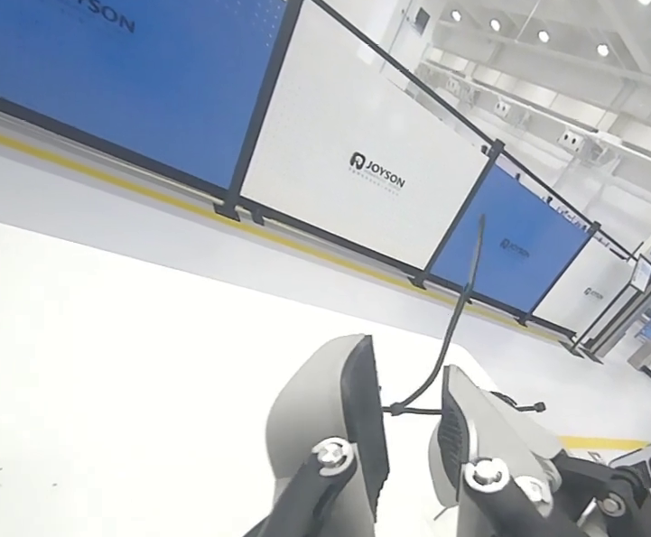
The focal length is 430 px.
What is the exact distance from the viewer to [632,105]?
5.735 m

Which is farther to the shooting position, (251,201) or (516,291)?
(516,291)

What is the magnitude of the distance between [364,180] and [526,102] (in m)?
5.374

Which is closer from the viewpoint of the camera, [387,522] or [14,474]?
[14,474]

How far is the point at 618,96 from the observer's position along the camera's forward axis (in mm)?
5900

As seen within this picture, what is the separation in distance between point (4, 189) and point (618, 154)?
6763mm

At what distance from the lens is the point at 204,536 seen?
25.9 centimetres

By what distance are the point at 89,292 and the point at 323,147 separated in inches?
81.24

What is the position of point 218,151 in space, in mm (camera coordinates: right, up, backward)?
(-492, 537, -2356)

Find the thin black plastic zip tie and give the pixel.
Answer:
(465, 293)

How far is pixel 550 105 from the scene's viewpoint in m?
6.428

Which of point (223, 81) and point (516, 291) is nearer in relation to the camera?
point (223, 81)

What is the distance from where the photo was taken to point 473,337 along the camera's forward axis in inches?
98.56

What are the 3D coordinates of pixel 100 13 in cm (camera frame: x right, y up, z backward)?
(-83.7, 94.8, -210.0)

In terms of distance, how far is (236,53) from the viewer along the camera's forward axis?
7.193 ft

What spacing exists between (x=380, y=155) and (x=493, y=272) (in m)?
1.228

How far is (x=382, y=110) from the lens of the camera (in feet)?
7.749

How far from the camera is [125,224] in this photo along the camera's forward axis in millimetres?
1882
